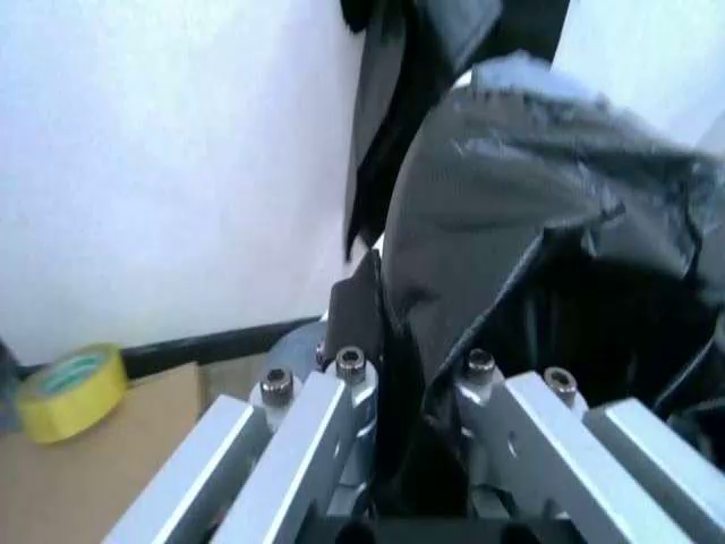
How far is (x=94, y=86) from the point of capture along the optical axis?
37.5 centimetres

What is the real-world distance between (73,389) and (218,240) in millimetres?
231

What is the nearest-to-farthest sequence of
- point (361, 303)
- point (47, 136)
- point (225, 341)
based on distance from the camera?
1. point (361, 303)
2. point (47, 136)
3. point (225, 341)

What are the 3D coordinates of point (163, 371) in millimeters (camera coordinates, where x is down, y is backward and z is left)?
(119, -600, 328)

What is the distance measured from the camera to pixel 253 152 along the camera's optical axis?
1.466ft

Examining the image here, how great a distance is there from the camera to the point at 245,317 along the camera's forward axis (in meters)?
0.590

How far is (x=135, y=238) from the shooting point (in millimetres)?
475

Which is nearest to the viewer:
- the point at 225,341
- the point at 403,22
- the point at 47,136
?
the point at 403,22

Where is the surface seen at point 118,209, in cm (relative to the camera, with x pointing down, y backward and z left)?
(-6.1, -44.9, 30.2)

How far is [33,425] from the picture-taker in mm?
459

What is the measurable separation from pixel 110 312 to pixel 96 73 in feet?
0.883

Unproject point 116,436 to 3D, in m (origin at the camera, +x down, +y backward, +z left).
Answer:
(0.165, -0.491, 0.334)

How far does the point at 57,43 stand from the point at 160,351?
0.354 meters

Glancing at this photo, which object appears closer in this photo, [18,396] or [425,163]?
[425,163]

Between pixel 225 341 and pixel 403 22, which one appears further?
pixel 225 341

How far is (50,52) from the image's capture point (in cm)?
35.2

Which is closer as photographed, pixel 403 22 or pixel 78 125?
pixel 403 22

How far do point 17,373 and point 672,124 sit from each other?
1038 mm

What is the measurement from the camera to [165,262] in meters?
0.503

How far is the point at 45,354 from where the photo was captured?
543mm

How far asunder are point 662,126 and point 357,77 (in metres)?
0.476

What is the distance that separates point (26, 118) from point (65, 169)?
48 millimetres

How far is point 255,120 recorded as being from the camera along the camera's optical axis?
428 millimetres
